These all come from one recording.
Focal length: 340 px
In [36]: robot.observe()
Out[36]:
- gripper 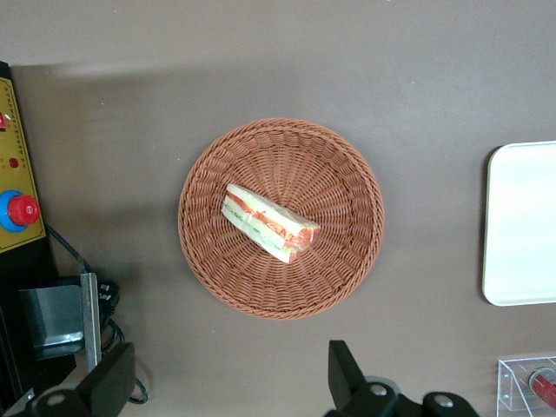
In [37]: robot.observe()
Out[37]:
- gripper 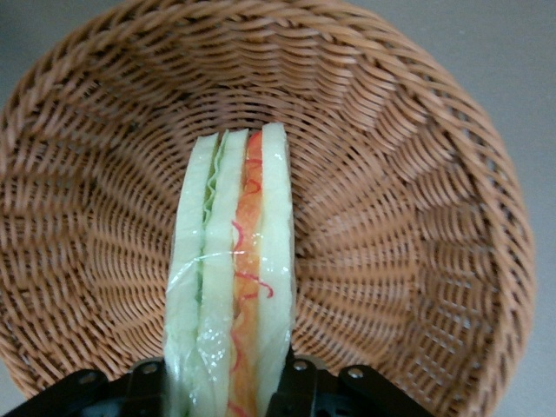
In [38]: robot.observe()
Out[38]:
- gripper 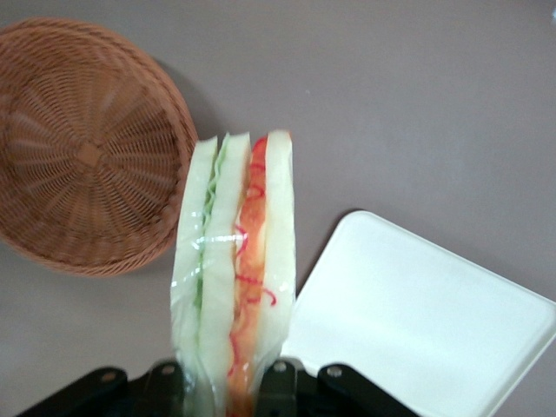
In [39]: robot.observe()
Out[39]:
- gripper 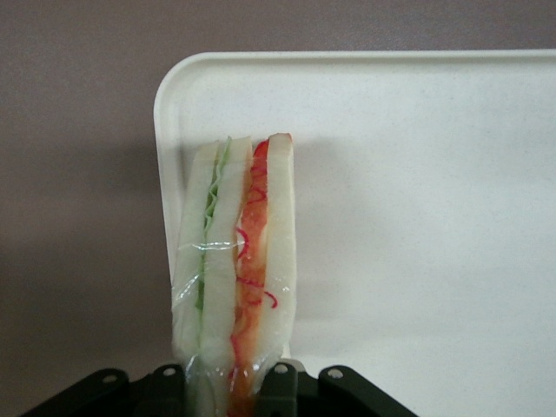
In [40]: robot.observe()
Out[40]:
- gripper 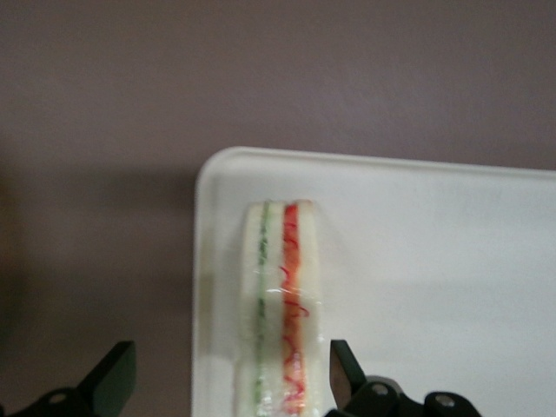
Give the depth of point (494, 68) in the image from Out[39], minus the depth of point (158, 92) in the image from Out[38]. -184 mm
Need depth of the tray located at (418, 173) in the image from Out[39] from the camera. 201 mm
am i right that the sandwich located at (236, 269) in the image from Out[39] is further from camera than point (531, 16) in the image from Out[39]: no
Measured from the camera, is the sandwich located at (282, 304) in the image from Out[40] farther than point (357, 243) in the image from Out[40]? no
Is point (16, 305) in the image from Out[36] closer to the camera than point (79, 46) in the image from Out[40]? no
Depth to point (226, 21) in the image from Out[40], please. 242 mm
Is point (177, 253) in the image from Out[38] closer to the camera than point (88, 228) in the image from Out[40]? yes
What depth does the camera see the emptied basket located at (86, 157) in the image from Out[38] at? 423 mm
